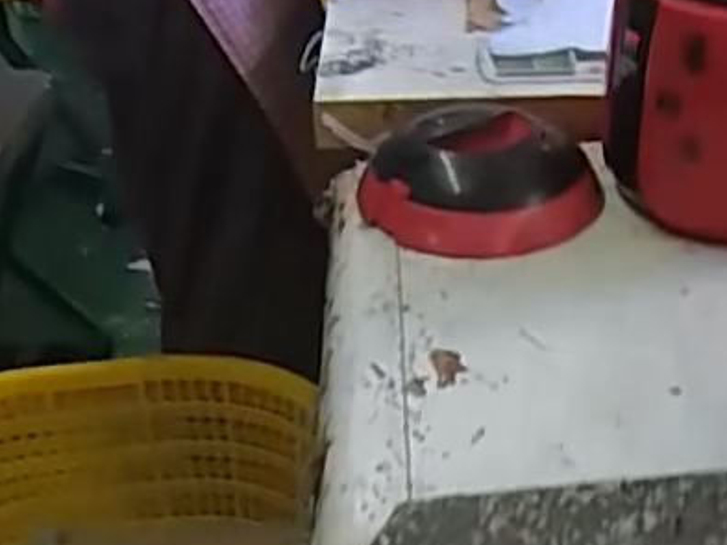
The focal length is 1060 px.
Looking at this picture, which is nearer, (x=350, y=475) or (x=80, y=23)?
(x=350, y=475)

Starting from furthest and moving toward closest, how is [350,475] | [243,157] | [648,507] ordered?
1. [243,157]
2. [350,475]
3. [648,507]

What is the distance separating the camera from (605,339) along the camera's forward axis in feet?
1.919

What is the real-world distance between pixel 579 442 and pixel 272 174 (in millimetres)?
691

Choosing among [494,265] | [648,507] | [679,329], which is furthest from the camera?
[494,265]

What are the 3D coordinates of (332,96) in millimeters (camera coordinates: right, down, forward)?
(-23, -132, 801)

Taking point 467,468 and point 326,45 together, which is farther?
point 326,45

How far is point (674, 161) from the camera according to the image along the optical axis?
25.11 inches

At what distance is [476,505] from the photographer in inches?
18.56

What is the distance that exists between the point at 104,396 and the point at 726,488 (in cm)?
93.2

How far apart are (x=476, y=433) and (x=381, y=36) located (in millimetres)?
442

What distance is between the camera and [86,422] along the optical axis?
1284 millimetres

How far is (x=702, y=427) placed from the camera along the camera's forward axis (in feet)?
1.714

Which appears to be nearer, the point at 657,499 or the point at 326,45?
the point at 657,499

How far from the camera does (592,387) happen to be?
21.86 inches

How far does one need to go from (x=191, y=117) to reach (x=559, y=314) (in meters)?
0.679

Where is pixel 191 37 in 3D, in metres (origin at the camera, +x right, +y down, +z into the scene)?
(-0.169, -0.233, 1.068)

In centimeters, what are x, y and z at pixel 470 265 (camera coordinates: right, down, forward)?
(6.6, -0.5, 64.8)

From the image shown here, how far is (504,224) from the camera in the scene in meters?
0.664

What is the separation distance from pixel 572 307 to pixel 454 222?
104 millimetres

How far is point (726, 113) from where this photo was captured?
604 mm

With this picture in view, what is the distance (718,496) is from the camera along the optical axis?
45.5 centimetres

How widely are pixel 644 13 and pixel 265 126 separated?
54.5 cm
